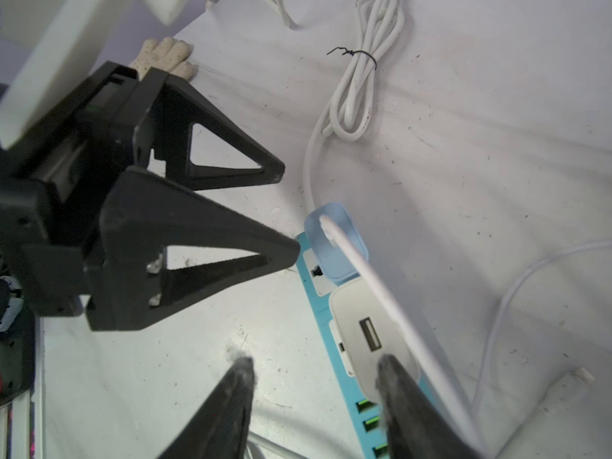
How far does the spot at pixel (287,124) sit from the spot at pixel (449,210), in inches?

7

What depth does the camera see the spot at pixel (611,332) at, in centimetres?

15

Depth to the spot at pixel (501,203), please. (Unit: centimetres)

19

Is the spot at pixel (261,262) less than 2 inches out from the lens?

No

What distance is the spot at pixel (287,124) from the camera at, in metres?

0.27

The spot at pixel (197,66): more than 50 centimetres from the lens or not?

No

